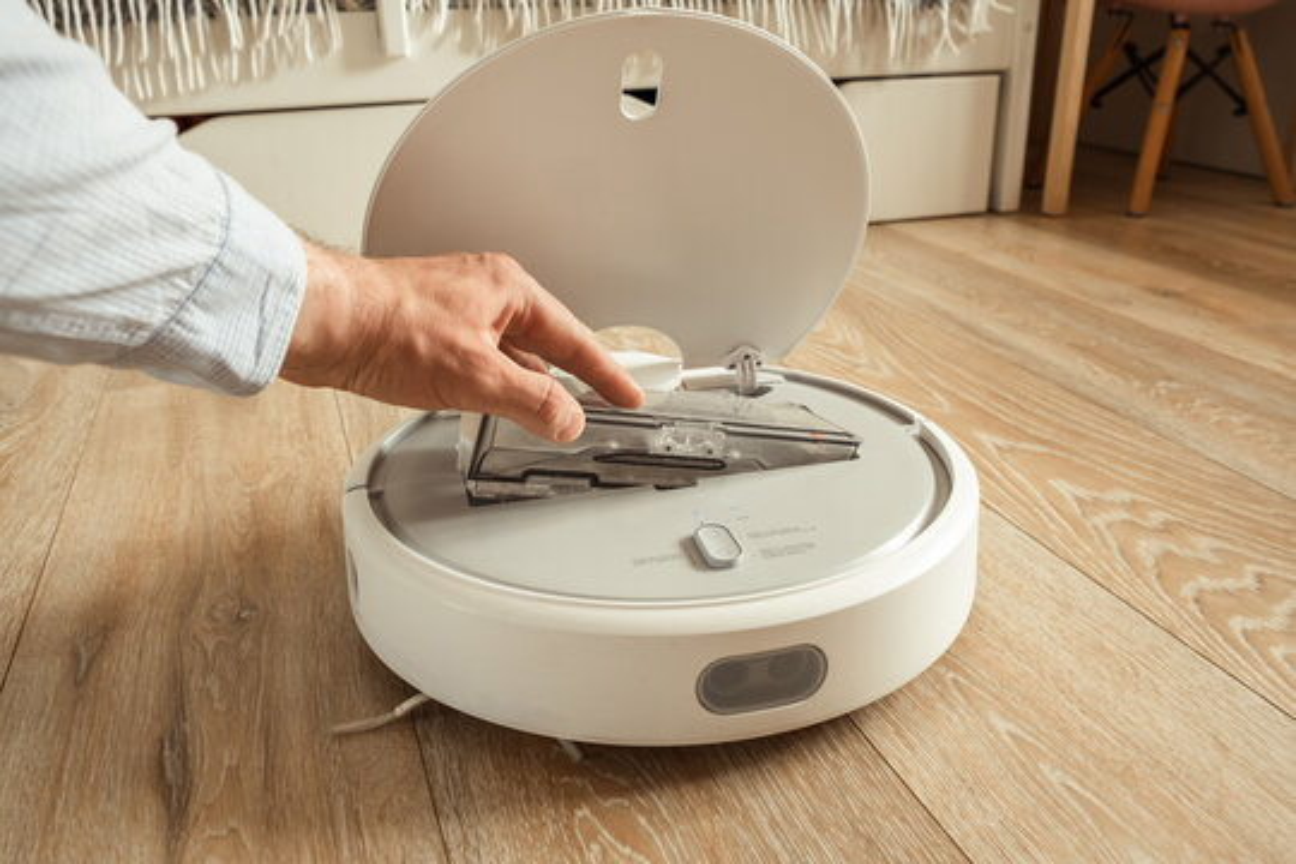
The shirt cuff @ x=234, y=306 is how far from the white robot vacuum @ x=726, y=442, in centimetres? Around 33.7 centimetres.
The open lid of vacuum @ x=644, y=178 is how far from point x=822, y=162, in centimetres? Around 11.5 centimetres.
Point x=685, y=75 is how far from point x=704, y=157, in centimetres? Around 5.9 centimetres.
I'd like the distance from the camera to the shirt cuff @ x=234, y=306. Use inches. Around 30.2 inches.
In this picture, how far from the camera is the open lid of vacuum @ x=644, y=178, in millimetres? Around 1004 millimetres.
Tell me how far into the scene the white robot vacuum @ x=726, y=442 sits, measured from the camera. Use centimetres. Around 98.6 centimetres.
